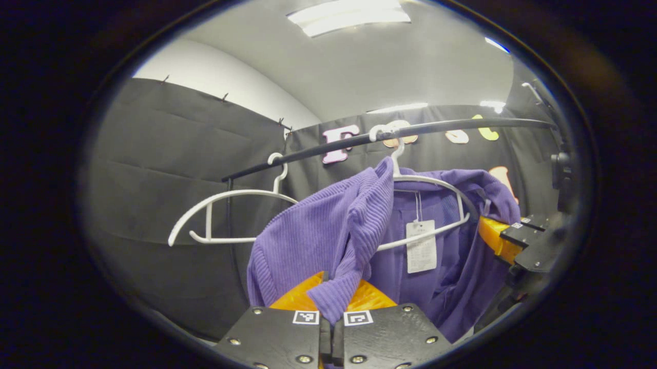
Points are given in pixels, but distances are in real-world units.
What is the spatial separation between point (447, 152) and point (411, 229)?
90.9 centimetres

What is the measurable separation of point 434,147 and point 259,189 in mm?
1164

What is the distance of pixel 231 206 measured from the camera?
45.2 centimetres

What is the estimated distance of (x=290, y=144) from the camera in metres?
1.294

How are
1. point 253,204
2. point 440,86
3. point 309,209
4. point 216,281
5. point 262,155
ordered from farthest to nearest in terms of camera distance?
point 440,86
point 262,155
point 253,204
point 216,281
point 309,209

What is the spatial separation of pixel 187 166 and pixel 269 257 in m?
0.880

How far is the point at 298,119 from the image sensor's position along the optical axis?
212.8cm

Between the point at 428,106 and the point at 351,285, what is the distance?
1403mm

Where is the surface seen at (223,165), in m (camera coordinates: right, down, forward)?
(-0.638, -0.138, 0.845)

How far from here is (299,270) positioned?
147 mm

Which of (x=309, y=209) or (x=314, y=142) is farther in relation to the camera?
(x=314, y=142)

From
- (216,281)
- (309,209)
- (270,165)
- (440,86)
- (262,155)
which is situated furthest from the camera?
(440,86)

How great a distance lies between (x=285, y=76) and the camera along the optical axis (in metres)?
1.695

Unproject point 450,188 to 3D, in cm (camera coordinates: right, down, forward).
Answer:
(18.4, 0.5, 19.8)

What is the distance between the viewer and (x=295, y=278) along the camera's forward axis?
0.142m

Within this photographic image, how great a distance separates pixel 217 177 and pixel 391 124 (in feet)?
3.927

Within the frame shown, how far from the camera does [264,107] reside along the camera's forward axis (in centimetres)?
150.5

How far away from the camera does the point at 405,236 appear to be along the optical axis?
0.598 feet

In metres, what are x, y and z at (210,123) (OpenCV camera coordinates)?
(-0.764, -0.460, 0.795)

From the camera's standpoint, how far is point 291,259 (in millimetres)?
153

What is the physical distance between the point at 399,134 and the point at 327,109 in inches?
109.42

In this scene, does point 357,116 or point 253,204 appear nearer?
point 253,204

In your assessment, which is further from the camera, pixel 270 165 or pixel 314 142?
pixel 314 142
